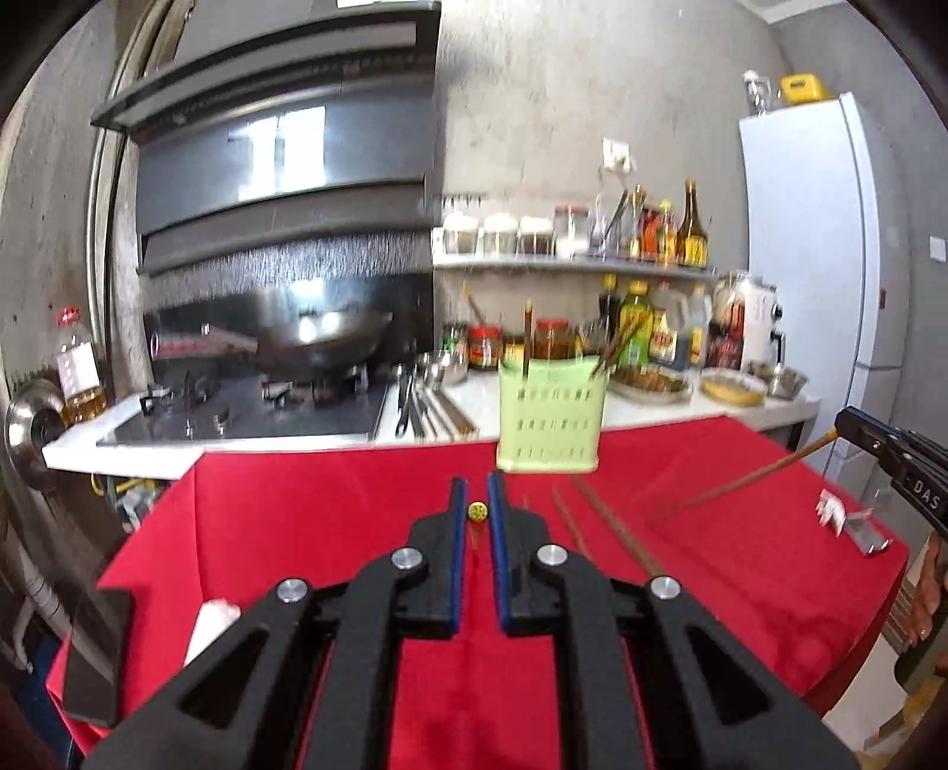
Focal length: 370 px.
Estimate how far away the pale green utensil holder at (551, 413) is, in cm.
48.6
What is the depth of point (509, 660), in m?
0.222
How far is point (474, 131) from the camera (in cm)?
76.7
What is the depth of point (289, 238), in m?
0.773
